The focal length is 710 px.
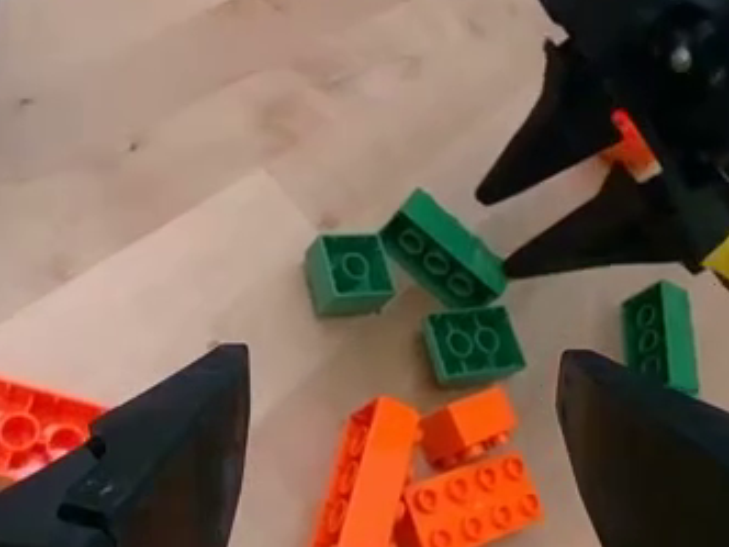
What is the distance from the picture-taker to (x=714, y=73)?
0.255m

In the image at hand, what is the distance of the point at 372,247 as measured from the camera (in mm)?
340

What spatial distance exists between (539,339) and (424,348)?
0.240 ft

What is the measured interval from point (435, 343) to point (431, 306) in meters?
0.038

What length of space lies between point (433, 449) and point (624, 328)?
0.164 metres

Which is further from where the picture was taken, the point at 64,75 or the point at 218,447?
the point at 64,75

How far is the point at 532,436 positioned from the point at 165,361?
0.599ft

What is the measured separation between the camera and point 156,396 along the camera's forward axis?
0.086 meters

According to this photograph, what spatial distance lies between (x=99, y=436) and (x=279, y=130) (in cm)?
31.3

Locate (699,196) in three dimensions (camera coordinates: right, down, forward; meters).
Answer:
(0.116, -0.027, 0.251)

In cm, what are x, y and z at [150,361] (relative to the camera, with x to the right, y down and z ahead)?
(-8.8, 3.6, 28.9)

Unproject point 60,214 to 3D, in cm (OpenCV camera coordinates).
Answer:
(-13.1, -2.5, 29.9)

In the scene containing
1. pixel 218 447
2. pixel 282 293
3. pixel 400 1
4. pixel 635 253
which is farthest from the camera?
pixel 400 1

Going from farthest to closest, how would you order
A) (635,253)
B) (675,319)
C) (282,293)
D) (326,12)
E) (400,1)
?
(400,1) > (326,12) > (675,319) > (282,293) > (635,253)

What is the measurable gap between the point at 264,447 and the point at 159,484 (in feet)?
0.767

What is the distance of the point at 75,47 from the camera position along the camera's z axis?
0.339 metres

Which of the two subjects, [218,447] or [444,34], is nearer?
[218,447]

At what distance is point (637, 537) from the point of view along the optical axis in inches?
3.32

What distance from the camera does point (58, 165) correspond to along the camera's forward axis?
1.012 ft

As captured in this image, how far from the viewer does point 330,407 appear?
315mm

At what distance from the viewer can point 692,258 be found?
0.246m

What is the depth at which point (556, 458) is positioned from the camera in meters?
0.357

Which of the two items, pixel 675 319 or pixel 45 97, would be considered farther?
pixel 675 319
